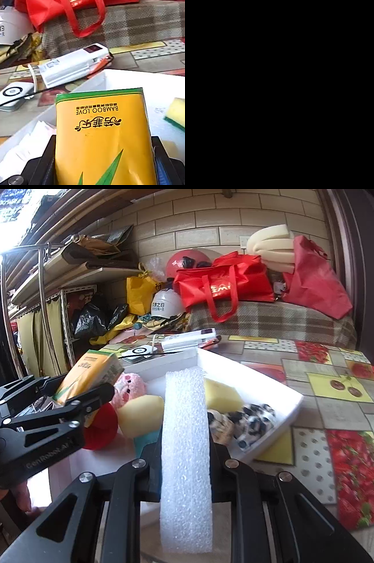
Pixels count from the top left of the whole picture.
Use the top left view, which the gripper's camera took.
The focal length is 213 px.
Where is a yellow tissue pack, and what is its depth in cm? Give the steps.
Location: (103, 155)
Edge pixels: (54, 162), (154, 154)
Apparent span = √((154 − 54)² + (162 − 154)²) = 100 px
True span ≈ 4.7 cm
Depth = focal length × true span / apparent span = 213 × 4.7 / 100 = 10.0 cm
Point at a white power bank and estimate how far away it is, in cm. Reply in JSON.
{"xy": [76, 67], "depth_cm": 42.5}
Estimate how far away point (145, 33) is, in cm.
71.8
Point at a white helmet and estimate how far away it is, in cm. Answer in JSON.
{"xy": [5, 29], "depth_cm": 71.8}
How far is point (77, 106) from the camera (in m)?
0.11
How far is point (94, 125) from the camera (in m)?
0.10
